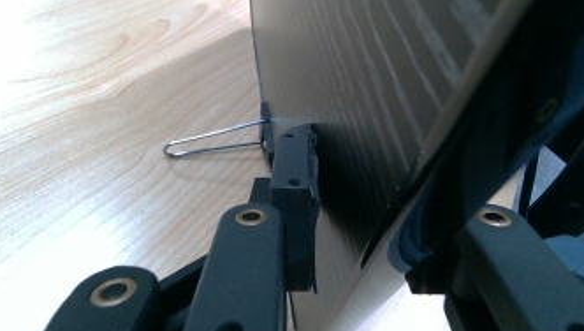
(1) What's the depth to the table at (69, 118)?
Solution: About 0.252 metres
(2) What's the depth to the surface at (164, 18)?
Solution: About 0.335 metres
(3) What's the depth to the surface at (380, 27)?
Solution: About 0.066 metres
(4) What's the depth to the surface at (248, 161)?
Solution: About 0.283 metres
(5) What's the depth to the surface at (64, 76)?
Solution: About 0.268 metres
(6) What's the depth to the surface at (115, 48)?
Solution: About 0.298 metres
